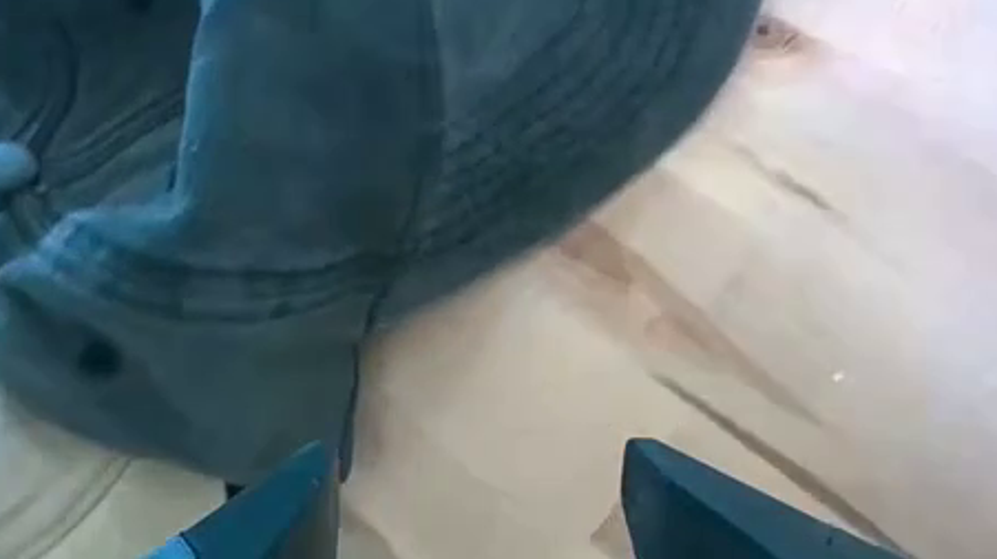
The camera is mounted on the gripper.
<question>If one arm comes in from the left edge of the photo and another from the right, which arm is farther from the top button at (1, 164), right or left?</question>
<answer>Right</answer>
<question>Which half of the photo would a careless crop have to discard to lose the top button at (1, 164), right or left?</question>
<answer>Left</answer>
